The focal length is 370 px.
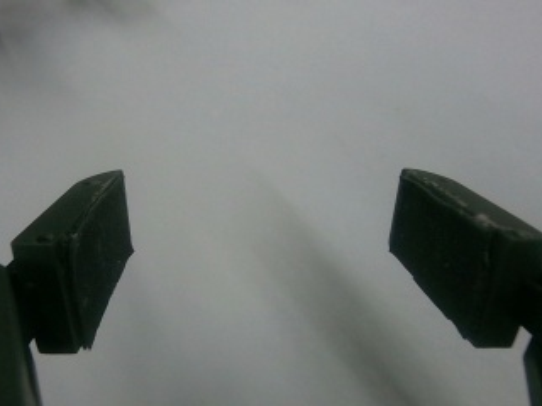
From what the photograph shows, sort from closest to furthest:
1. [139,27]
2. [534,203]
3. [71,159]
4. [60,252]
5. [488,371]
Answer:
[60,252] < [488,371] < [534,203] < [71,159] < [139,27]

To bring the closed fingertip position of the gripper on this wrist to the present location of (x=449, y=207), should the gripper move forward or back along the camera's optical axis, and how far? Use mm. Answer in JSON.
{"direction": "back", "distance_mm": 29}

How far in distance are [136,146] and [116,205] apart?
0.121m

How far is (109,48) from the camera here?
0.254 metres

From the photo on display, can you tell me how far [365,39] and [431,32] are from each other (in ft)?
0.112

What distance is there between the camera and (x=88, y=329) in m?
0.072

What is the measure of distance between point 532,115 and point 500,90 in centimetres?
1.9

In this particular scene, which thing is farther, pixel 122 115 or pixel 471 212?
pixel 122 115

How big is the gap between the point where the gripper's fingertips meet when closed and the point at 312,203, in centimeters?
5.7

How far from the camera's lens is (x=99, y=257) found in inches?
3.09

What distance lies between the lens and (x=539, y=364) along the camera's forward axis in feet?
0.230

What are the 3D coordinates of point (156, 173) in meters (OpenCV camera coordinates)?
(-0.061, -0.016, 0.189)

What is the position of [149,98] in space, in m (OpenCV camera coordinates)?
(-0.075, -0.064, 0.219)

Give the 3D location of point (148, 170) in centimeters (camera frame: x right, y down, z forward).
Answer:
(-6.6, -1.8, 19.2)

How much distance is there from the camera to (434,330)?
0.434 ft

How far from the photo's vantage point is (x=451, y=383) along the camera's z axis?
0.124 metres

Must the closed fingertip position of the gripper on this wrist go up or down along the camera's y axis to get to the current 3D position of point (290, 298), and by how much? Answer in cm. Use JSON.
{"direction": "down", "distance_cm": 3.1}

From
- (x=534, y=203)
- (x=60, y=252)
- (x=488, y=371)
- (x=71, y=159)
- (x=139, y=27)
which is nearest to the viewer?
(x=60, y=252)

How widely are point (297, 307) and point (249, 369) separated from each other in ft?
0.095

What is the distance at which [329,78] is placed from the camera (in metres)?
0.203

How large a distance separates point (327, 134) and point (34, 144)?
7.02 inches

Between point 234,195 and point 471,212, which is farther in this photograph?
point 234,195

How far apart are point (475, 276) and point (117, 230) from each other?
3.21 inches

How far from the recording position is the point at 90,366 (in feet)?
0.468

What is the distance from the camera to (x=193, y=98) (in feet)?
0.699

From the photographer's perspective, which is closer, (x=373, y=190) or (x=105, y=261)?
(x=105, y=261)

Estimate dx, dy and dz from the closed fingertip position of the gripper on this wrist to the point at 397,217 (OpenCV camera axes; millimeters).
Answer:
(36, -3, -10)
